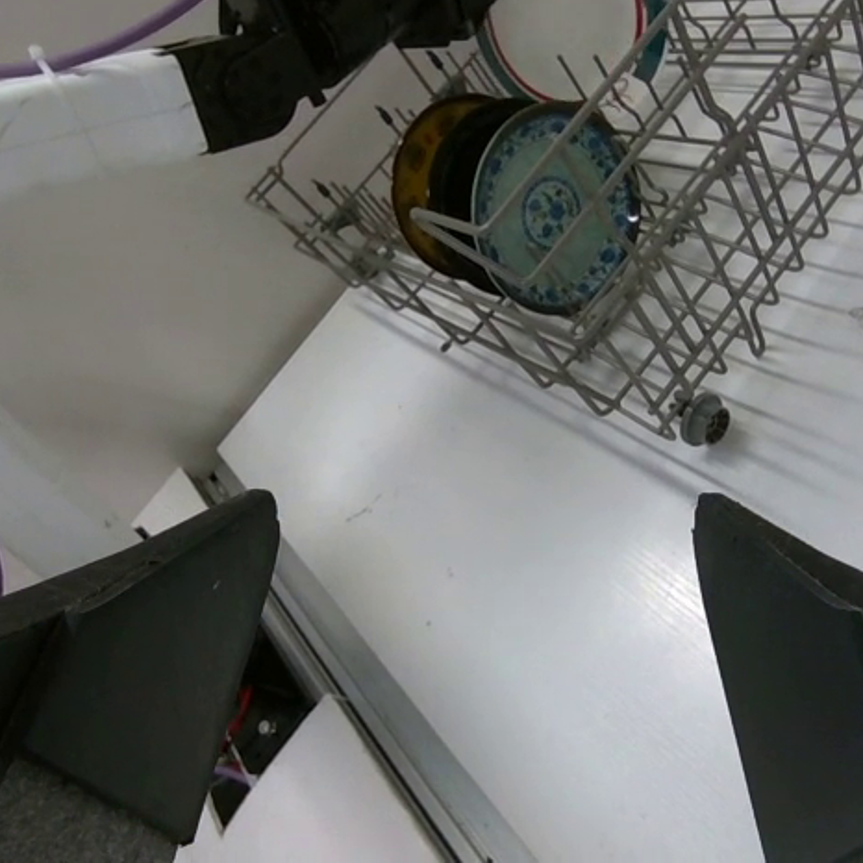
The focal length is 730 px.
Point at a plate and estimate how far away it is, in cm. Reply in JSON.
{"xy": [550, 204], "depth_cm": 53.1}
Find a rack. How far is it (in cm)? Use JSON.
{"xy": [776, 95], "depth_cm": 37.7}
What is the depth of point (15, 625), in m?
0.078
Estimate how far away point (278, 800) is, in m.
0.514
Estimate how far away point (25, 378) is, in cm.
68.4
